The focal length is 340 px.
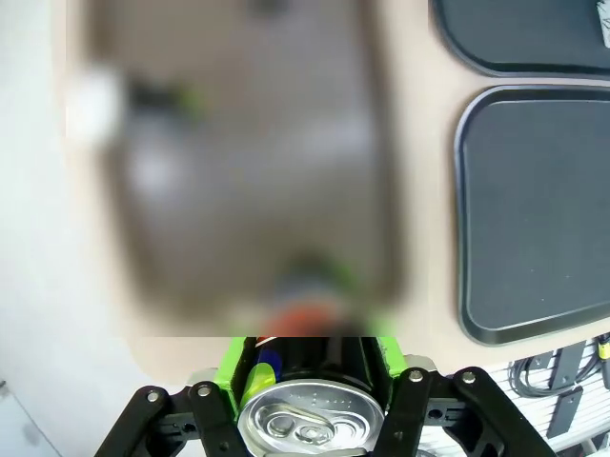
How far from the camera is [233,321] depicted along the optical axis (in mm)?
365

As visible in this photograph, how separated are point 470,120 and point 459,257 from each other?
0.130m

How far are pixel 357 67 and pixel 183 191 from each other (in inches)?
7.87

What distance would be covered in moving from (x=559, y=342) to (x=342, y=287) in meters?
0.291

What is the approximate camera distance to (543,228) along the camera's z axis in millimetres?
294

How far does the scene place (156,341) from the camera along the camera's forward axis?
400mm

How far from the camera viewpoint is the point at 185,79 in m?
0.278

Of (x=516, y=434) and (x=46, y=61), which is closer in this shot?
(x=516, y=434)

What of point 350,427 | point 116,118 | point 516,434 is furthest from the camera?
point 116,118

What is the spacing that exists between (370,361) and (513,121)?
267 mm

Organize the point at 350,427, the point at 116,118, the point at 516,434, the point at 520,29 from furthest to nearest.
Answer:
the point at 116,118 > the point at 520,29 > the point at 350,427 > the point at 516,434

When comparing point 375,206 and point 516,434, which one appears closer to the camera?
point 516,434

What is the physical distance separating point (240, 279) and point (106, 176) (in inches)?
7.35

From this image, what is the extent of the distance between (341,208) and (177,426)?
9.71 inches

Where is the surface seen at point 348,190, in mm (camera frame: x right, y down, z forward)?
(32, -49, 303)

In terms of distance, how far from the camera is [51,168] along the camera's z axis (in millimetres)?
327

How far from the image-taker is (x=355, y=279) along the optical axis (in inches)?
13.15

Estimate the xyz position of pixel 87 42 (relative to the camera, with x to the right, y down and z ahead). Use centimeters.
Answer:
(-24.2, -21.9, 26.7)

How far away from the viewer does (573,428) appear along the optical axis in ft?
1.968

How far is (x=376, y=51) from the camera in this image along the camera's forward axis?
0.838 ft

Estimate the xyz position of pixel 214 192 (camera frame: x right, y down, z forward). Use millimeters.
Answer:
(-93, -51, 316)

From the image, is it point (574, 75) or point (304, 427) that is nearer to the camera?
point (304, 427)

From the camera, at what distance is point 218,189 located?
0.315m
